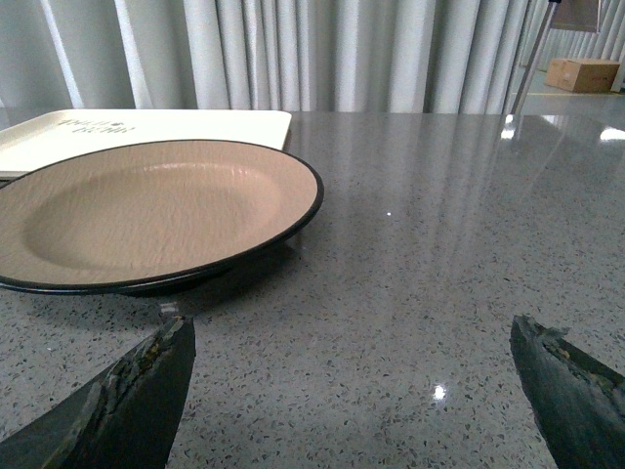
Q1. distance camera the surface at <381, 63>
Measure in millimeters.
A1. ~681 millimeters

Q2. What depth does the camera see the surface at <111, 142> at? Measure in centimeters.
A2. ~51.8 centimeters

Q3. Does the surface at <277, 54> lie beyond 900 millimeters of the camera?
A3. no

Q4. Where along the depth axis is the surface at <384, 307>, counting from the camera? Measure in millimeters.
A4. ~235 millimeters

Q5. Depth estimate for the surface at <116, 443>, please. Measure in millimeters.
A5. ~68 millimeters

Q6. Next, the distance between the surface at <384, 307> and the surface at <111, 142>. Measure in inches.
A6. ~17.9 inches

